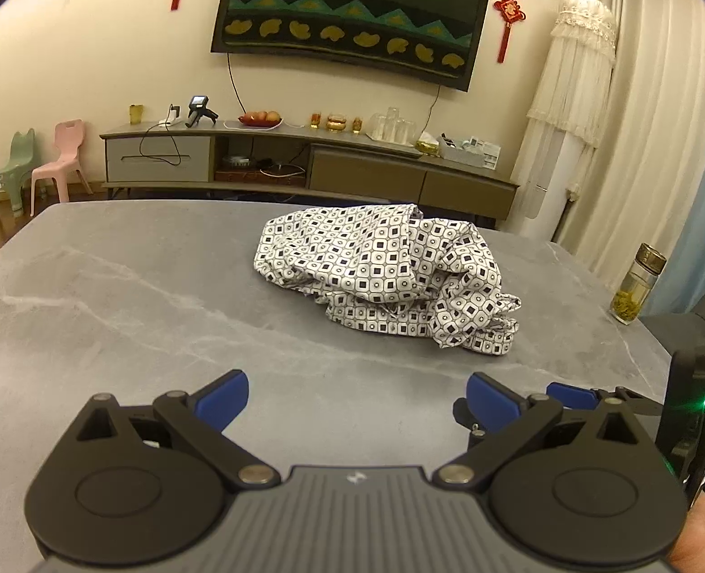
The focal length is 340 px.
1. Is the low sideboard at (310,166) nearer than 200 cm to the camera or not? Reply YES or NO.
YES
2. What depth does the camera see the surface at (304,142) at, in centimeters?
Around 156.0 cm.
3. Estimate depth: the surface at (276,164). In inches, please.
66.7 in, roughly.
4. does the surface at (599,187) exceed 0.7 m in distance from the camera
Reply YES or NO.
YES
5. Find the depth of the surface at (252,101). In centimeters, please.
It's 160.7 cm away.
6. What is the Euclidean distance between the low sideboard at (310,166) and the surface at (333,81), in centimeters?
The distance is about 54.7 cm.
